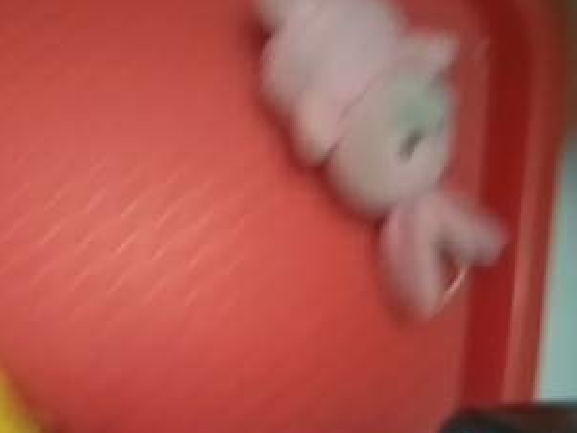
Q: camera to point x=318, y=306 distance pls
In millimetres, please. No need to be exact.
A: 195 mm
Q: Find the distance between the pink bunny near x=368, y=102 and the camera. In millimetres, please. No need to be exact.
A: 186 mm
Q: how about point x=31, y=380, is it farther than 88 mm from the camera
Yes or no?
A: yes
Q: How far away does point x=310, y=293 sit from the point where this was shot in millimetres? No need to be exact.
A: 196 mm
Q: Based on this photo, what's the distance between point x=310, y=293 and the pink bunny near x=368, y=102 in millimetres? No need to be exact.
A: 58 mm
